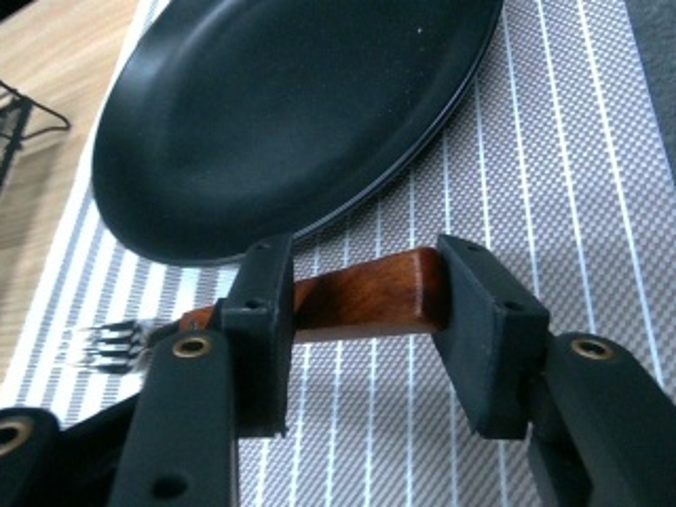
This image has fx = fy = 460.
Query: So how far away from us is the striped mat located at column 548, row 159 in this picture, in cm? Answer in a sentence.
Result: Measured from the camera, the striped mat located at column 548, row 159 is 15.1 centimetres away.
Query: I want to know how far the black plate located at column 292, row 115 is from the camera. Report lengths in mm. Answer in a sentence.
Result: Measured from the camera, the black plate located at column 292, row 115 is 205 millimetres away.
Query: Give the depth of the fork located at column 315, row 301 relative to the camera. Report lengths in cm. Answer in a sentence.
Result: From where the picture was taken, the fork located at column 315, row 301 is about 11.0 centimetres away.
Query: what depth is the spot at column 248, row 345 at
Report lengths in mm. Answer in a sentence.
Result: In this image, the depth of the spot at column 248, row 345 is roughly 75 millimetres.
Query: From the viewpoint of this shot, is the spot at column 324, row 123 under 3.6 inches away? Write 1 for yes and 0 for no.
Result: 0
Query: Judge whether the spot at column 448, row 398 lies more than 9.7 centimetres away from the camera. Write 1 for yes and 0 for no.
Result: 1
